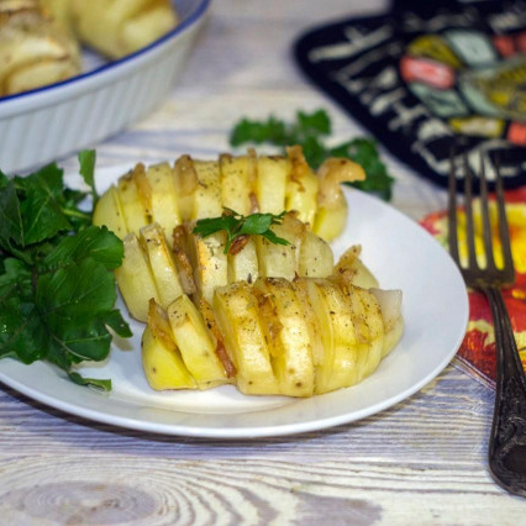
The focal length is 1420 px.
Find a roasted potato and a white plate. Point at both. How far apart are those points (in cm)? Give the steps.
Roasted potato: pixel (212, 258), depth: about 54.3 cm
White plate: pixel (266, 413), depth: about 50.8 cm
Offset across the image: about 5.9 cm
Depth offset = 54.3 - 50.8 = 3.5 cm
Distance = sqrt(offset across the image^2 + depth offset^2) = sqrt(5.9^2 + 3.5^2) = 6.9 cm
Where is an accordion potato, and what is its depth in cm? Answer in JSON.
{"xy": [230, 193], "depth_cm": 59.5}
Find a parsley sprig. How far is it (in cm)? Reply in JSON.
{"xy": [40, 273], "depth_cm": 55.0}
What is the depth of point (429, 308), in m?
0.568
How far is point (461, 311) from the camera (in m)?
0.556
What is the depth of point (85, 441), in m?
0.523
